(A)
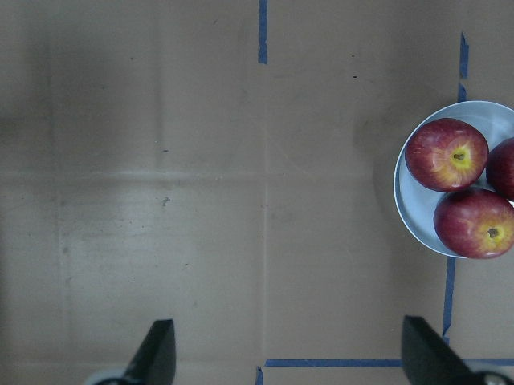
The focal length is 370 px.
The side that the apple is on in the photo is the right.
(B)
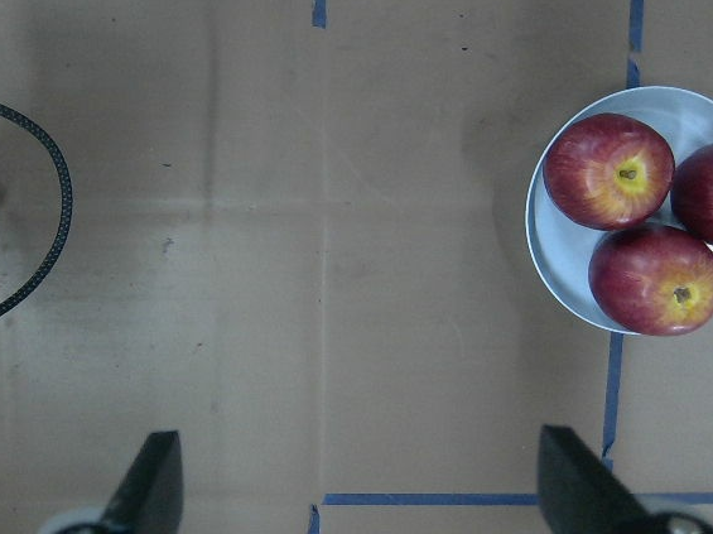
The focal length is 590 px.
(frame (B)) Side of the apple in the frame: right.
